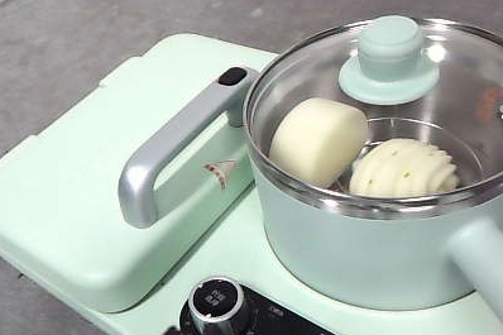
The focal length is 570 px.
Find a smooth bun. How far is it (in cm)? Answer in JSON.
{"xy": [315, 140], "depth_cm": 33.5}
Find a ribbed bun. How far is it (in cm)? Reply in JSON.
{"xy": [405, 170], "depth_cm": 31.3}
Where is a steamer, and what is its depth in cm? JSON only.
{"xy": [407, 230], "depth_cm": 27.4}
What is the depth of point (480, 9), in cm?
59.9
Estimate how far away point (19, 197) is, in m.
0.405
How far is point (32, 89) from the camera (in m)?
0.679
